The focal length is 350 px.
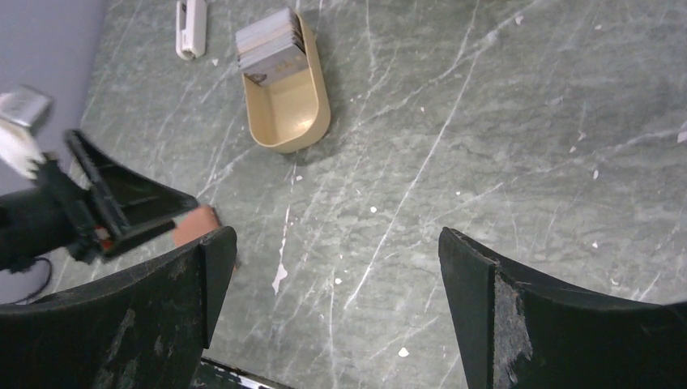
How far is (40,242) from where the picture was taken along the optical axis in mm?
283

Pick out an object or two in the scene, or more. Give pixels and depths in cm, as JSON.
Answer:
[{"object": "beige oval tray", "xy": [288, 104], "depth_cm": 48.8}]

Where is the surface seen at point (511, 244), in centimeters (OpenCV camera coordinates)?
(16.4, 5.2, 35.6)

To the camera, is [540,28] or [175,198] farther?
[540,28]

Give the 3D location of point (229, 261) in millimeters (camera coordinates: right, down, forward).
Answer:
(-49, 28, 144)

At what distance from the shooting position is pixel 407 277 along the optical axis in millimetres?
390

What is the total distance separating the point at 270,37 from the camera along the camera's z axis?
44.6cm

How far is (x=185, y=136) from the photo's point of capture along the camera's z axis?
1.840ft

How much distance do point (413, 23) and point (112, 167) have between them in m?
0.369

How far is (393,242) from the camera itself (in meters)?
0.403

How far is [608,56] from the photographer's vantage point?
0.349 metres

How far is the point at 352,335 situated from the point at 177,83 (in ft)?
1.610

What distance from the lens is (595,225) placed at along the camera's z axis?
33.1 centimetres

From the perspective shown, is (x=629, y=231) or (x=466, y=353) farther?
(x=629, y=231)

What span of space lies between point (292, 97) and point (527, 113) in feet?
0.972

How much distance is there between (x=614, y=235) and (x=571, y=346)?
13.20 inches

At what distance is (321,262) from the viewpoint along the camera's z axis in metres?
0.433

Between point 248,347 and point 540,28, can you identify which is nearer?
point 540,28
